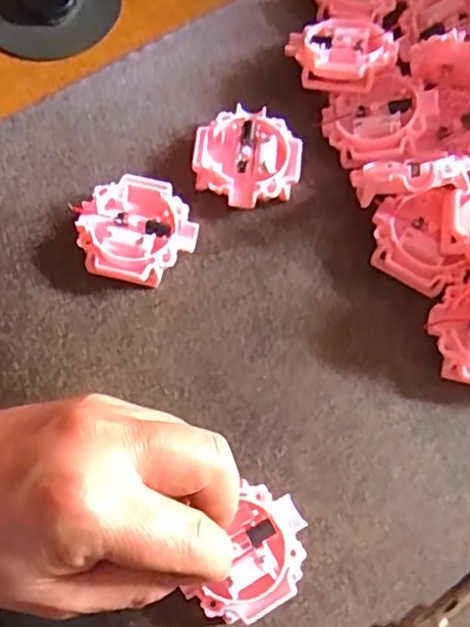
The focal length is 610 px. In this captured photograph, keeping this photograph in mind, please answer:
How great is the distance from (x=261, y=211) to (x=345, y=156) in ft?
0.173

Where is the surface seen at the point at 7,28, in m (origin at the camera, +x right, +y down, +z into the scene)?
(-0.129, -0.159, 0.352)

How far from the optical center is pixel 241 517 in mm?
246

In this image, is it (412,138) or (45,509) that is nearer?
(45,509)

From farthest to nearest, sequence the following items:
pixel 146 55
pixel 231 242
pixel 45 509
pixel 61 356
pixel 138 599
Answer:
pixel 146 55 → pixel 231 242 → pixel 61 356 → pixel 138 599 → pixel 45 509

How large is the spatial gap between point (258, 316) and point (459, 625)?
157mm

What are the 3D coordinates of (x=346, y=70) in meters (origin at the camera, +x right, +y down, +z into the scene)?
(0.055, -0.122, 0.326)

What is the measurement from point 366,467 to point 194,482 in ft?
0.315

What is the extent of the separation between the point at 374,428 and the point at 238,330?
0.250 ft

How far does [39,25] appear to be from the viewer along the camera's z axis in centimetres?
35.5

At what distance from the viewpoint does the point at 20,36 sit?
0.352 m

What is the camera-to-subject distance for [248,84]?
0.348 metres

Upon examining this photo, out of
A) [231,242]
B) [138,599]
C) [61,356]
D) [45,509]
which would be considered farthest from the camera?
[231,242]

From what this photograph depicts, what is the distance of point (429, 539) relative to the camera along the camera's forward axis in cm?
26.1

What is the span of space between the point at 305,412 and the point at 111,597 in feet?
0.382

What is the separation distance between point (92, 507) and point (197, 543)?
0.039 metres

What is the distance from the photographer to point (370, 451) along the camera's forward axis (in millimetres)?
272

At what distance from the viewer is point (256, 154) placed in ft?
1.028

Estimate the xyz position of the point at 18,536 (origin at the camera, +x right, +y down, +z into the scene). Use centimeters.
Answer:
(-6.7, 6.9, 18.1)

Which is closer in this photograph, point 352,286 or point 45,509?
point 45,509

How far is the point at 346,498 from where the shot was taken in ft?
0.864

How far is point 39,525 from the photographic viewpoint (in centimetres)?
17.9
